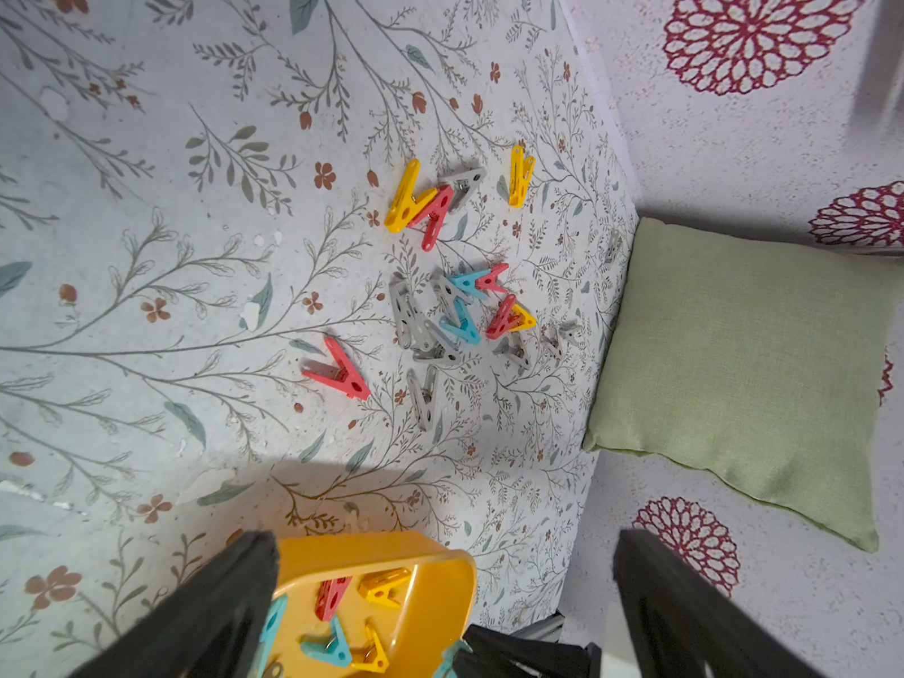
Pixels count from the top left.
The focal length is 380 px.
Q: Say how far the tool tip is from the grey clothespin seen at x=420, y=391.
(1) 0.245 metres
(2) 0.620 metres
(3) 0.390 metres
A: (1)
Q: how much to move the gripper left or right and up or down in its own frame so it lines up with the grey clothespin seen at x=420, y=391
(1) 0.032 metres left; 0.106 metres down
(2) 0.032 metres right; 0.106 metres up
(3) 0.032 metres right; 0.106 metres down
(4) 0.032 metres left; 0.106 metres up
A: (1)
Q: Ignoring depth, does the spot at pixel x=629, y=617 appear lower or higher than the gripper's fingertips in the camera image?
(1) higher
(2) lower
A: (2)
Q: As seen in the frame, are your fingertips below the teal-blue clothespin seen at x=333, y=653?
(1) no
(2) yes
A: (1)
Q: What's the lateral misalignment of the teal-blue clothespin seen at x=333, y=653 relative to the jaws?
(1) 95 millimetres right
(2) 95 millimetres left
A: (2)
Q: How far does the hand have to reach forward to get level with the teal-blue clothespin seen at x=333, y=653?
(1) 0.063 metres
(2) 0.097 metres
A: (2)
